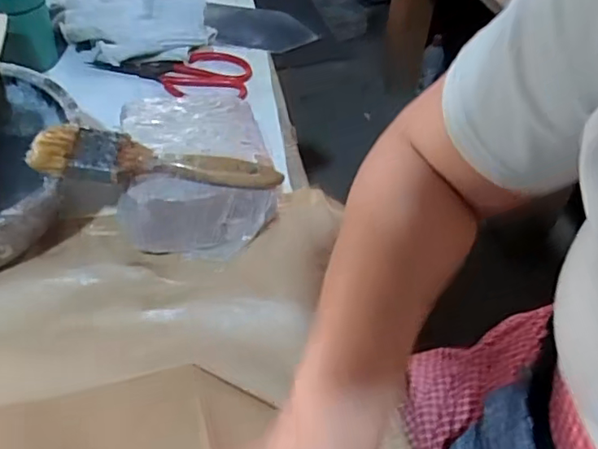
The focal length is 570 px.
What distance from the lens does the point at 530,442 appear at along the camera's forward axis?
0.35m

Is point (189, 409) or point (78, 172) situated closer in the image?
point (189, 409)

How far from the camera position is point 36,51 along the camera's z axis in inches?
24.08

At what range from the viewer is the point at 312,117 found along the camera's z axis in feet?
5.49

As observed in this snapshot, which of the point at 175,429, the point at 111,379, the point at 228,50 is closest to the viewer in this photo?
the point at 175,429

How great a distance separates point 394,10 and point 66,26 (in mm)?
1153

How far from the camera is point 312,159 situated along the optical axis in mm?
1623

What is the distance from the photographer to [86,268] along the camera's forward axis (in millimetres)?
444

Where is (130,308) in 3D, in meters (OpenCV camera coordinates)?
(-0.123, 0.061, 0.421)

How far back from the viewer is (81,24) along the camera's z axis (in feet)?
2.13

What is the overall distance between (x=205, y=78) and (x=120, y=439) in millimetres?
409

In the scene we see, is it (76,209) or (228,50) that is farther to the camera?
(228,50)

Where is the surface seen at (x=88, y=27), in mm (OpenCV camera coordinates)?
(-239, -224, 647)

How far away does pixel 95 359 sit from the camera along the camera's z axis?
1.310 feet

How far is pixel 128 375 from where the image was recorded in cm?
39.8

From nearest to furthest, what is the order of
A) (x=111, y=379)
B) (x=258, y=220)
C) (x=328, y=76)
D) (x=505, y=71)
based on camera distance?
(x=505, y=71) < (x=111, y=379) < (x=258, y=220) < (x=328, y=76)

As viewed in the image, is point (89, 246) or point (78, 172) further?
point (89, 246)

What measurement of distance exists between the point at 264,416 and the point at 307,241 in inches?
5.77

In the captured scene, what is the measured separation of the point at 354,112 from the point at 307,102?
0.497ft

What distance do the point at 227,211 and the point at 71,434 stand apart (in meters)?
0.18

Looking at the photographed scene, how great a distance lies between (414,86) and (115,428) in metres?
1.63

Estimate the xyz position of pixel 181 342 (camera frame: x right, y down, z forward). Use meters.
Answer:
(-0.083, 0.084, 0.411)

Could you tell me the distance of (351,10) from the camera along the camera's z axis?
221.3 cm
